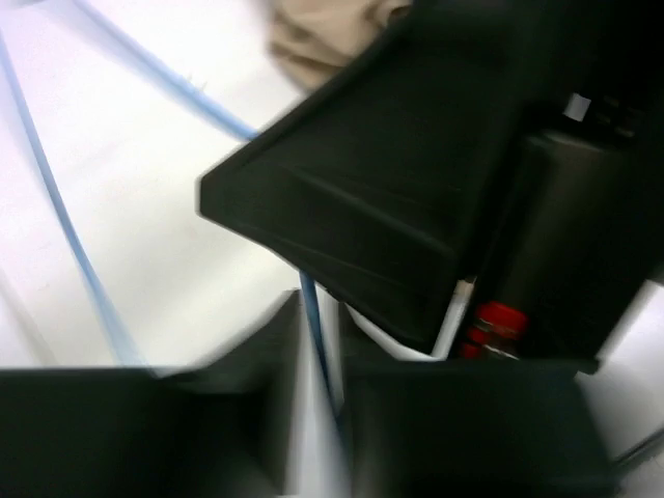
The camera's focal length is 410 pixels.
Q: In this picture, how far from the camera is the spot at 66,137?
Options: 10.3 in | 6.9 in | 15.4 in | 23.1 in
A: 15.4 in
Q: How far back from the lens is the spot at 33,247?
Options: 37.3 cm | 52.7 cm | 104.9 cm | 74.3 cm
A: 37.3 cm
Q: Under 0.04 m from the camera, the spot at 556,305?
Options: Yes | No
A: No
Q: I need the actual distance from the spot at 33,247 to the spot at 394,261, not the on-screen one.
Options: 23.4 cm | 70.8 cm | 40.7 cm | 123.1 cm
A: 40.7 cm
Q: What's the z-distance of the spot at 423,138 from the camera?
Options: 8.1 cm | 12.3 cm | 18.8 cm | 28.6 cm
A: 8.1 cm
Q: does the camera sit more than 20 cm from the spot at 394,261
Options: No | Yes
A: No
